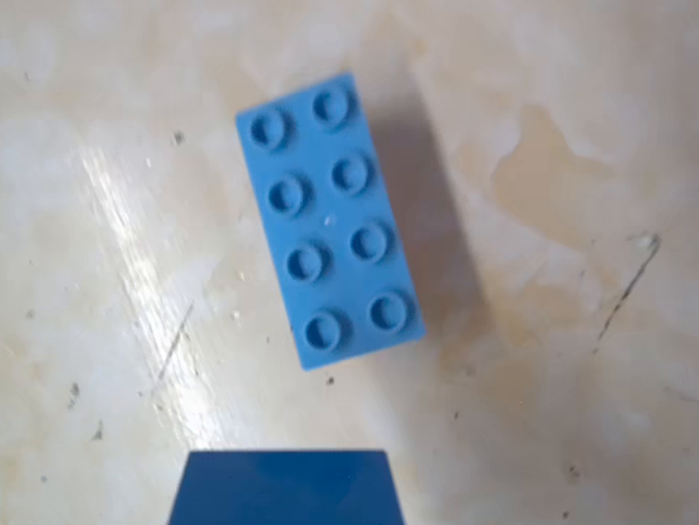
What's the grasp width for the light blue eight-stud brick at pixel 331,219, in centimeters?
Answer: Roughly 3.1 cm
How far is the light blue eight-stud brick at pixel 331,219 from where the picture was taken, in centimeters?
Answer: Roughly 13.6 cm
